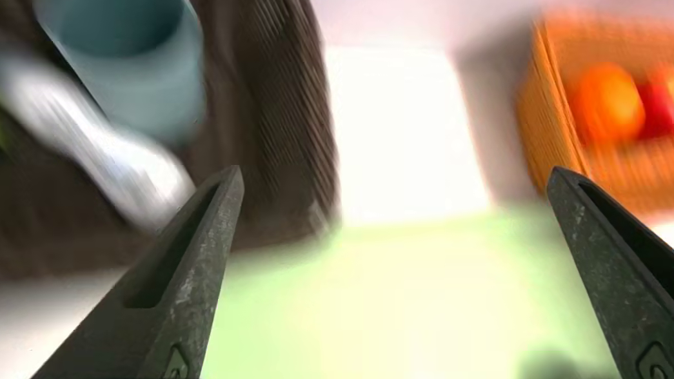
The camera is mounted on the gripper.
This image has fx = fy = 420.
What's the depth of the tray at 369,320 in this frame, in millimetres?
336 millimetres
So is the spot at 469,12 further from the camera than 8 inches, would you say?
Yep
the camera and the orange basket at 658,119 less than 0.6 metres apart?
Yep
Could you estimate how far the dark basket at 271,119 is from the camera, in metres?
0.323 metres
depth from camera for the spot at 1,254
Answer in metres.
0.235 metres
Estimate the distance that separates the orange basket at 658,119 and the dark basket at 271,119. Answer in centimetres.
35.9 centimetres
